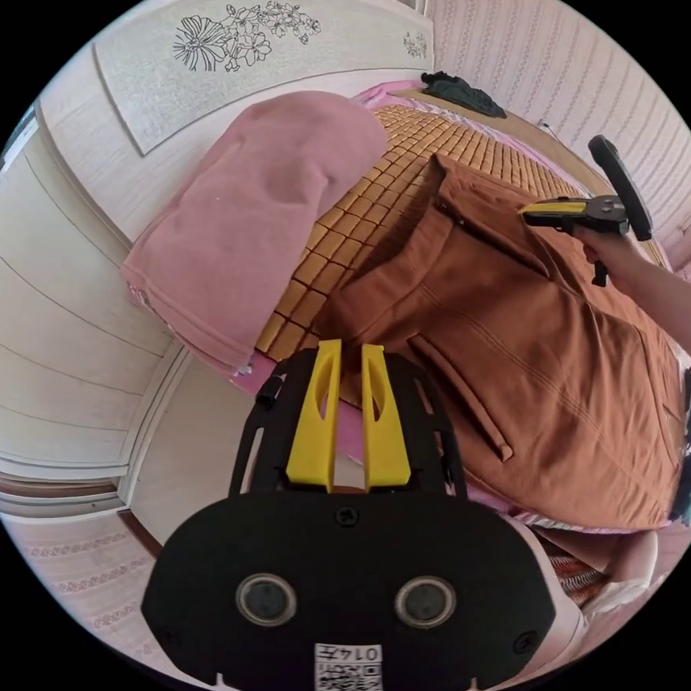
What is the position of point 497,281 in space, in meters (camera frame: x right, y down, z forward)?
(0.177, -0.074, 0.216)

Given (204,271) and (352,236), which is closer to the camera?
(204,271)

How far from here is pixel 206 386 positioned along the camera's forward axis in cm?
83.4

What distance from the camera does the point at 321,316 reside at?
23.4cm

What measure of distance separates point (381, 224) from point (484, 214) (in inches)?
6.34

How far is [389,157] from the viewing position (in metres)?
0.338

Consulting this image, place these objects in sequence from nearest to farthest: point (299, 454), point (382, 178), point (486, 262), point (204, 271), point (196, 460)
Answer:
1. point (299, 454)
2. point (204, 271)
3. point (486, 262)
4. point (382, 178)
5. point (196, 460)

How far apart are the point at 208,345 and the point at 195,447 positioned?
2.963 feet

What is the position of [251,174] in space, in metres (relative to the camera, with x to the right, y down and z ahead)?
(-0.110, -0.195, 0.198)

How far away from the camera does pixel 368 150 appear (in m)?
0.219

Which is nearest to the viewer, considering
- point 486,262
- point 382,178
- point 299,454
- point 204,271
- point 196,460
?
point 299,454

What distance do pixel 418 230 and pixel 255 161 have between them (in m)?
0.215

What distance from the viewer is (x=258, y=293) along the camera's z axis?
190 millimetres

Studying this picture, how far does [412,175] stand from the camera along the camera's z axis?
0.324 metres

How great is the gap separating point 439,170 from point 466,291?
280 millimetres

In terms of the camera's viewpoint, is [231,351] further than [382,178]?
No

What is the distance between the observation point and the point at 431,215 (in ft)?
0.799

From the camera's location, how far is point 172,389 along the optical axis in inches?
31.84

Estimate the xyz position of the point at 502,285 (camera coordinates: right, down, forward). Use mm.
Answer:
(180, -69, 212)

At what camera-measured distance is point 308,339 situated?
0.749 feet

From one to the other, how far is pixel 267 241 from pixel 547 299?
1.045 ft

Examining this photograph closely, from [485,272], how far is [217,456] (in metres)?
1.031
